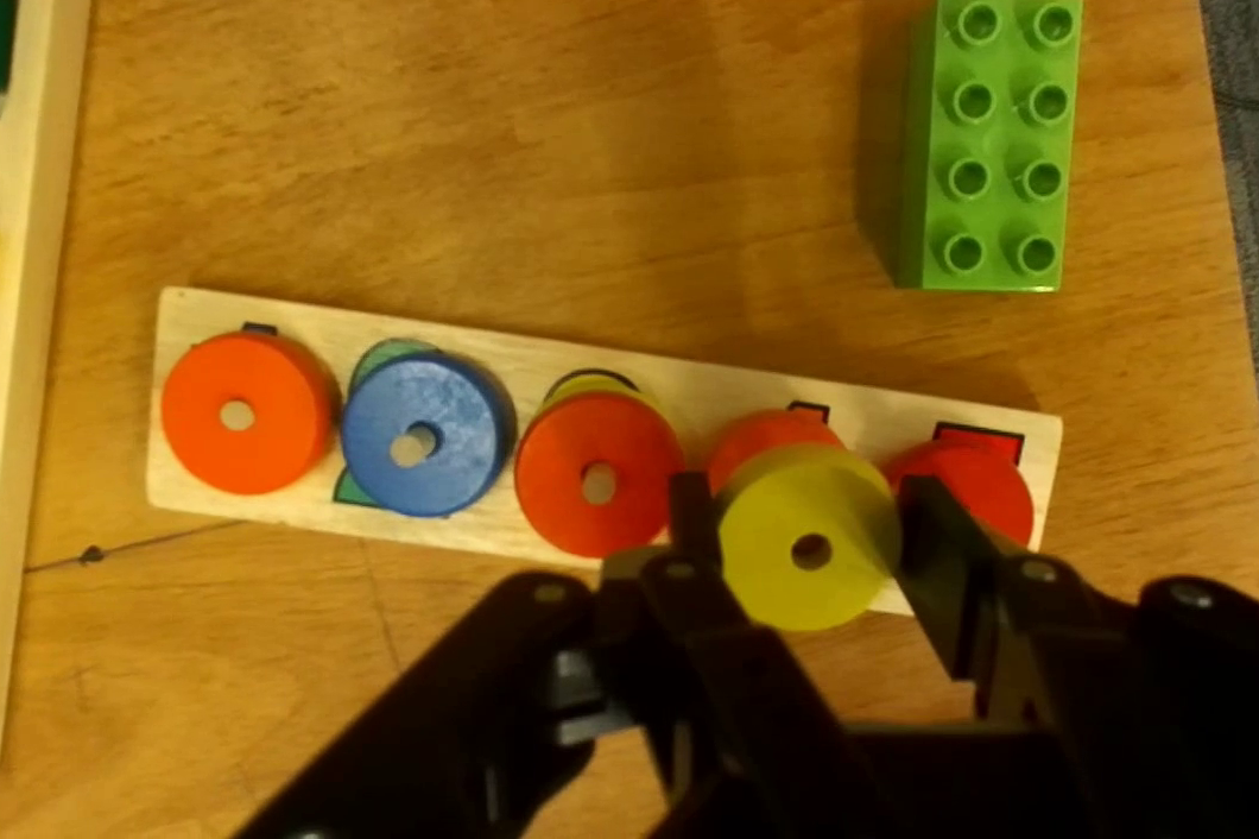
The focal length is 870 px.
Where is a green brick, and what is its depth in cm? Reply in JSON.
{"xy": [993, 40], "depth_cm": 18.7}
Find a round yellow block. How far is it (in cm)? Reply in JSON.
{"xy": [808, 504], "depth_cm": 16.0}
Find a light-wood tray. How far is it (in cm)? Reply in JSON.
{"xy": [881, 421], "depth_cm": 21.6}
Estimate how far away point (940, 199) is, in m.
0.192
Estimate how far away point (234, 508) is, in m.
0.217
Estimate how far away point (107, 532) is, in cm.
22.2
